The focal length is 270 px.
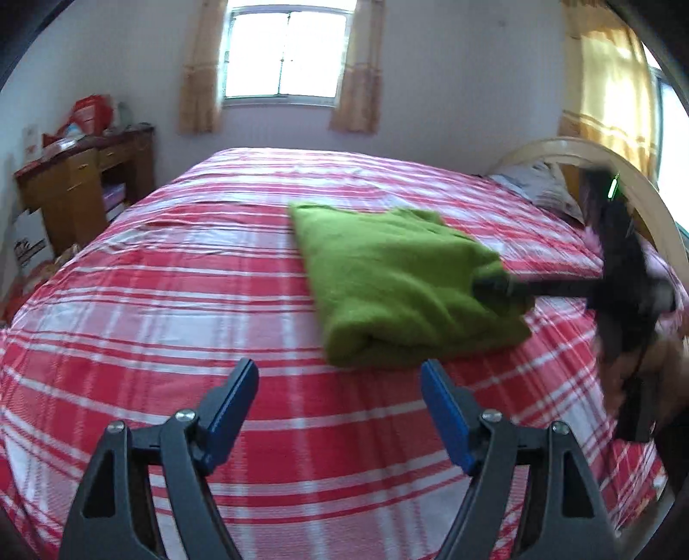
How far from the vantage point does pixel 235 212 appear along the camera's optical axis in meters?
0.41

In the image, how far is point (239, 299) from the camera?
24.3 cm

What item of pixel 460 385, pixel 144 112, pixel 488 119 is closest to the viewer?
pixel 460 385

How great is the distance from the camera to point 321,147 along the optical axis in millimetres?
1966

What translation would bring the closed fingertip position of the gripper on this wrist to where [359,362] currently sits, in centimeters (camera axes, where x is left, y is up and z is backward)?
(-1.7, -1.7, -6.0)

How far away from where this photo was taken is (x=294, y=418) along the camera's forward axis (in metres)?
0.16

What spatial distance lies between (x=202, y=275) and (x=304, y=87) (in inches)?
86.15

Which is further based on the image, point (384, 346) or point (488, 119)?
point (488, 119)

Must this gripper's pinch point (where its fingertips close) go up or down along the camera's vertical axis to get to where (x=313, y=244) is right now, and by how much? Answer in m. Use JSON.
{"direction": "up", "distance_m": 0.084}

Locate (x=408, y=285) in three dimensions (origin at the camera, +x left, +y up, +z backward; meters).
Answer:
(-0.056, 0.005, -0.201)

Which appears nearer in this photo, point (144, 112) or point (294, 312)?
point (294, 312)

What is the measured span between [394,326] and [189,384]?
0.15 meters

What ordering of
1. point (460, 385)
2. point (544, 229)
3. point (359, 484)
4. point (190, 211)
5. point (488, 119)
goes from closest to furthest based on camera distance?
point (359, 484) → point (460, 385) → point (190, 211) → point (544, 229) → point (488, 119)

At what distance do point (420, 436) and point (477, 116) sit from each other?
277.6 centimetres

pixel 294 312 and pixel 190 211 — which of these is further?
pixel 190 211

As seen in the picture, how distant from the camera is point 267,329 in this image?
8.58 inches

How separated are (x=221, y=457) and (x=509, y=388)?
224mm

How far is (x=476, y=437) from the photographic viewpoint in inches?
2.58

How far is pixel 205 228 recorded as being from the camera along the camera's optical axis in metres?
0.35

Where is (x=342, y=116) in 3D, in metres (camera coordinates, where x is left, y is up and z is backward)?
(-0.045, 1.403, -1.766)

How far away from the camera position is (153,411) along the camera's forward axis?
0.447ft

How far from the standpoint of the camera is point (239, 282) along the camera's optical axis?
0.864ft

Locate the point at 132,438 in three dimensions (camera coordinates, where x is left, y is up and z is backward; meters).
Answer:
(0.068, -0.048, -0.057)

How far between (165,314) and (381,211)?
0.42 m

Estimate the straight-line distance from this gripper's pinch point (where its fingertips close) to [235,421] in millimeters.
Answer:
61

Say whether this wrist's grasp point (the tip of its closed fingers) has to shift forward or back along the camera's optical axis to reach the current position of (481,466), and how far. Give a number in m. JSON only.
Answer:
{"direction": "back", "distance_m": 0.077}

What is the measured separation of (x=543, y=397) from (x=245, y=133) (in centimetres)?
231.8
